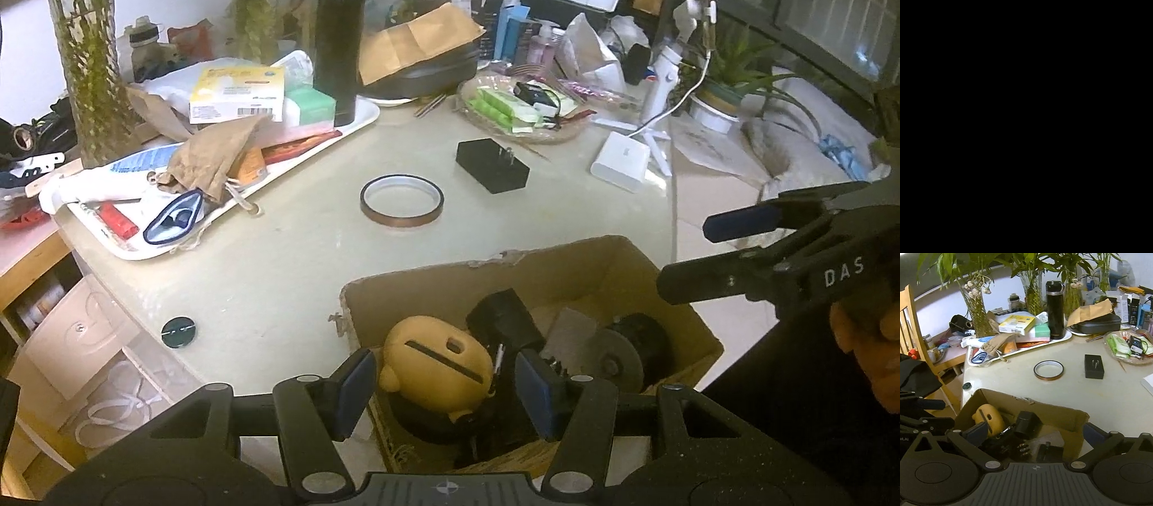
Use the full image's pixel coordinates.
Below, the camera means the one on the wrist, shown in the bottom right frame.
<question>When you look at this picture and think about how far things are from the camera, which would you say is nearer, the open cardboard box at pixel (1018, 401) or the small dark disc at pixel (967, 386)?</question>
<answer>the open cardboard box</answer>
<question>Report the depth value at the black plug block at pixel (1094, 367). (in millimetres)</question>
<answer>377 mm</answer>
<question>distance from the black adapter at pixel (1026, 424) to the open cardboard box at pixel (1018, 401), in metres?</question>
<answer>0.05 m</answer>
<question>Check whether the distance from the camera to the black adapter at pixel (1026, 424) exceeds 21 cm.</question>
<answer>yes</answer>
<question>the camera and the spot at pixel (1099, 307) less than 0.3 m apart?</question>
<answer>no</answer>
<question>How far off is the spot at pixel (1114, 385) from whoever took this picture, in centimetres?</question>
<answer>35 cm</answer>
